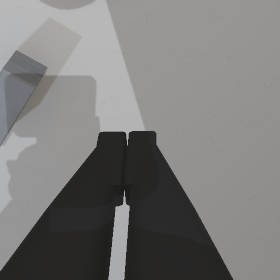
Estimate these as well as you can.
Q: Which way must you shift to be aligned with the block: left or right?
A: left
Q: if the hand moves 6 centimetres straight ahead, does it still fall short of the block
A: yep
